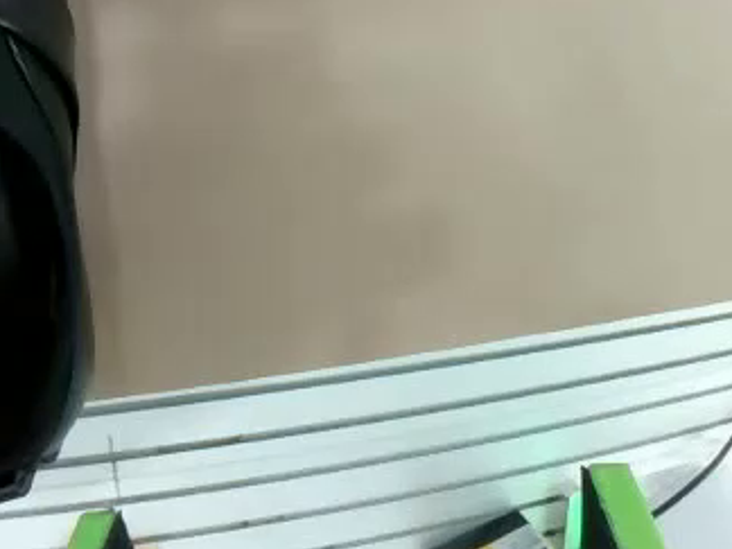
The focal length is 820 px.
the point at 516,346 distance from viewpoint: 51.1 cm
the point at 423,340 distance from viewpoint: 32.5 cm
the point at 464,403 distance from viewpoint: 50.9 cm
